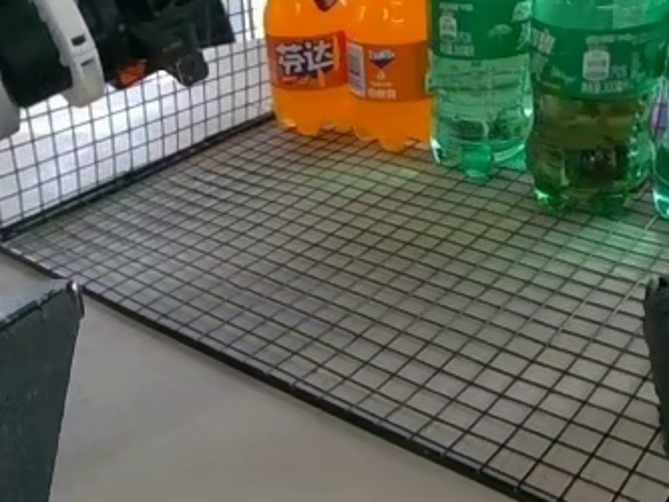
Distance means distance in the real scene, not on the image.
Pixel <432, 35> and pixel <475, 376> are 19.2 centimeters apart.
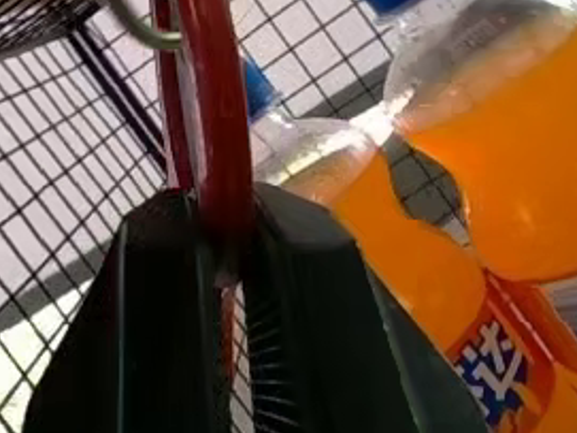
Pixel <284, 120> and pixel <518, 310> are 8.2 centimeters apart.
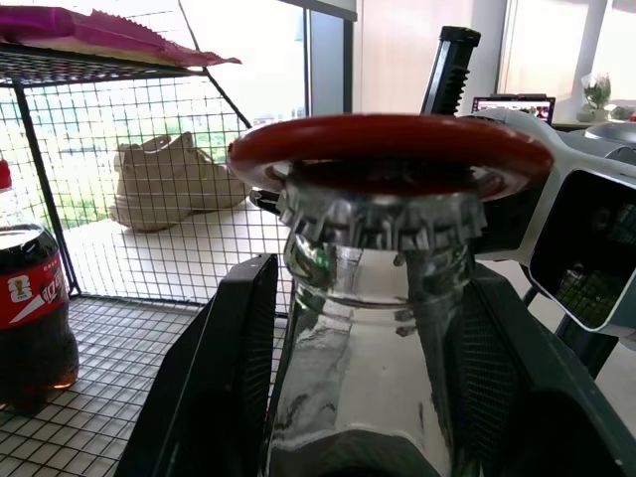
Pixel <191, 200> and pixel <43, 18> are 47.0 centimeters apart.
